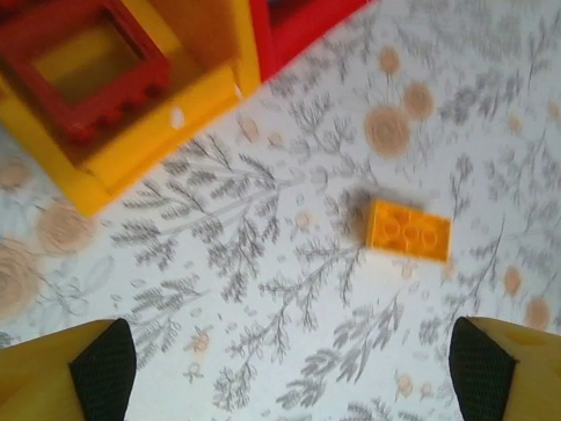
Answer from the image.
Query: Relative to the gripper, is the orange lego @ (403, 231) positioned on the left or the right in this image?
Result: Right
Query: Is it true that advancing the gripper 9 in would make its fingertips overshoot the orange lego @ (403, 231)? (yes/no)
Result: Yes
